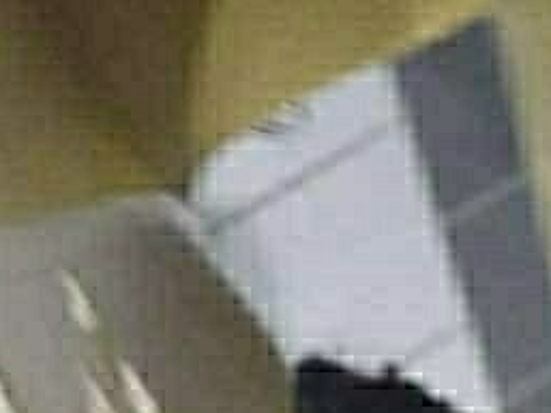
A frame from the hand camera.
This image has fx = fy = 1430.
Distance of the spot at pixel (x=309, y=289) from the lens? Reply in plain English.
About 1.199 meters from the camera.
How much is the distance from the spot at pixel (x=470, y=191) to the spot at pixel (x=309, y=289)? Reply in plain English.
They're about 0.161 meters apart.
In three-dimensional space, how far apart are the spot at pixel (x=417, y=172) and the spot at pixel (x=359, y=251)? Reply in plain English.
Roughly 0.082 meters.
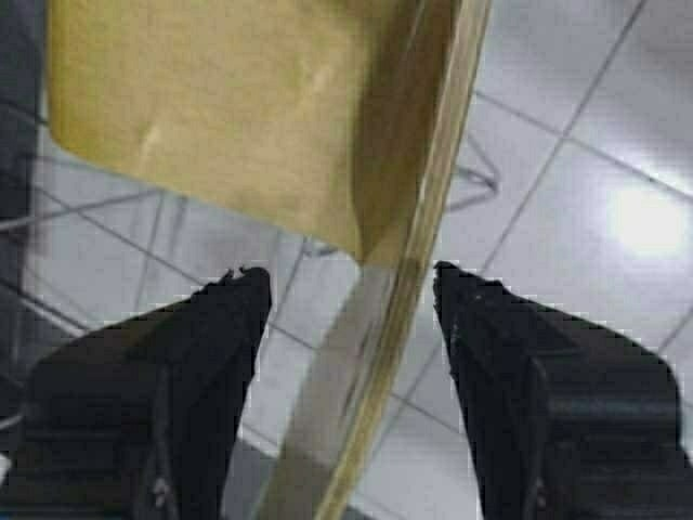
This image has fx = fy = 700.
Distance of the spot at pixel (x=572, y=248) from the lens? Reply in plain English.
About 0.968 meters from the camera.
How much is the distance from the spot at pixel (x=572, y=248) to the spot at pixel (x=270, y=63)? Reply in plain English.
They're about 0.542 meters apart.
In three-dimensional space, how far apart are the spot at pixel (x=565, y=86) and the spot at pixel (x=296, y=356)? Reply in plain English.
Roughly 0.659 meters.
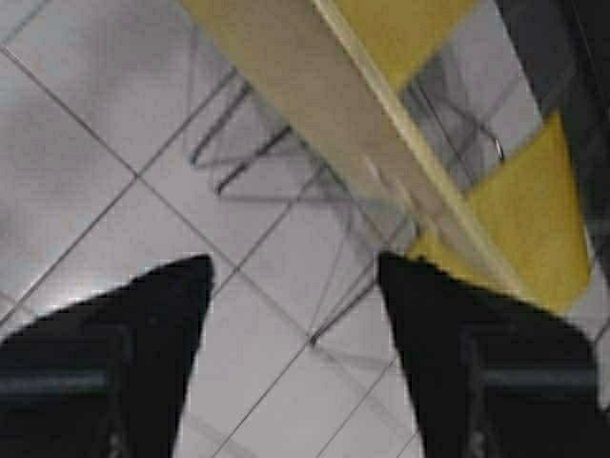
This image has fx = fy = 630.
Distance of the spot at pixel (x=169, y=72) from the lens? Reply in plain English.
About 0.953 meters from the camera.
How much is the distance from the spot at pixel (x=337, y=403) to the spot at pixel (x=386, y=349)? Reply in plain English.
They're about 0.165 meters apart.
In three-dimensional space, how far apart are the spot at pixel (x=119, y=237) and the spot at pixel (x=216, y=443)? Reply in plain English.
Roughly 0.507 meters.
